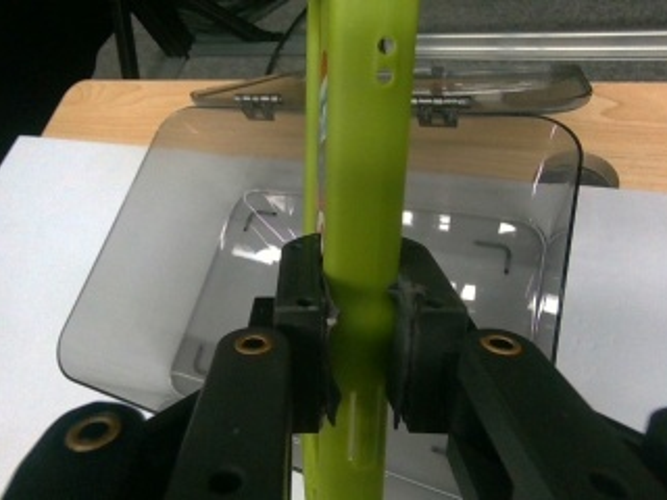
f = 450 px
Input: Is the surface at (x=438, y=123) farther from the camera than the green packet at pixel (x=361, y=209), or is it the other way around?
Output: The surface at (x=438, y=123)
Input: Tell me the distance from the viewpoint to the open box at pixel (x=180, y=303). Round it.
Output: 32 cm
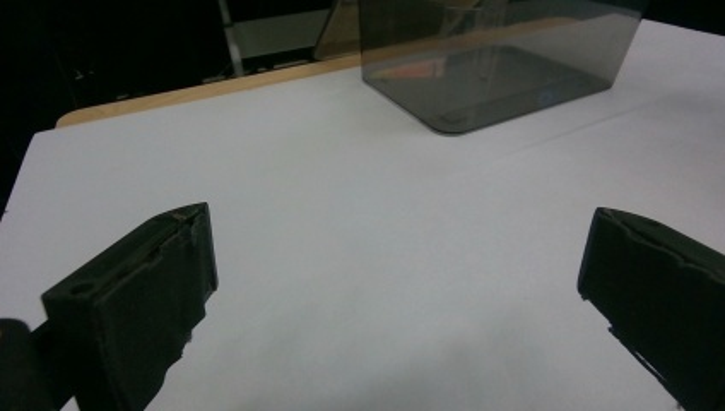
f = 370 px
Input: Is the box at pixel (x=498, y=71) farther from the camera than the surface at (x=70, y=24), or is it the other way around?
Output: The surface at (x=70, y=24)
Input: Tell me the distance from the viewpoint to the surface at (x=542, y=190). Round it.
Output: 26 cm
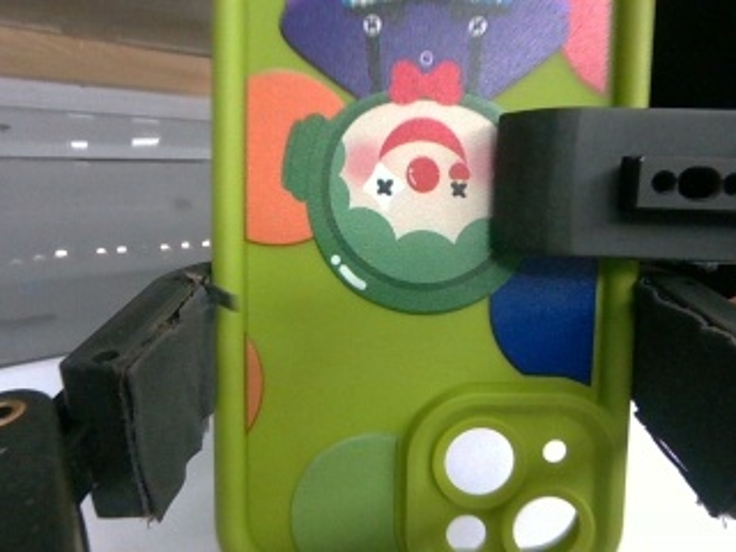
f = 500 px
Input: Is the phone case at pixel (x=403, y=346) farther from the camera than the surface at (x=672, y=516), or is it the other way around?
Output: The surface at (x=672, y=516)
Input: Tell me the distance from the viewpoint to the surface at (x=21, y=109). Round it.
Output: 28 cm
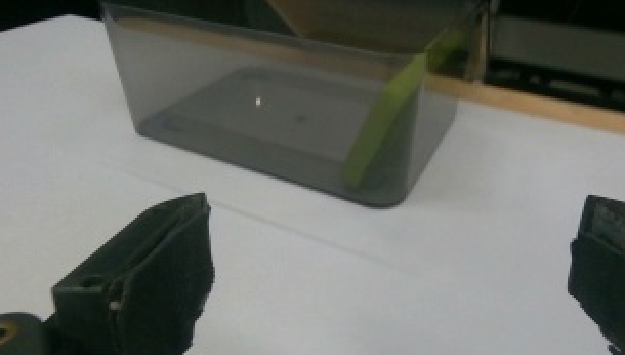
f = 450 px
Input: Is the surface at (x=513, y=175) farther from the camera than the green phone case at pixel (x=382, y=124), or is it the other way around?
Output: The surface at (x=513, y=175)
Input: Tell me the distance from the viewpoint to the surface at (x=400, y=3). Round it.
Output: 37 cm
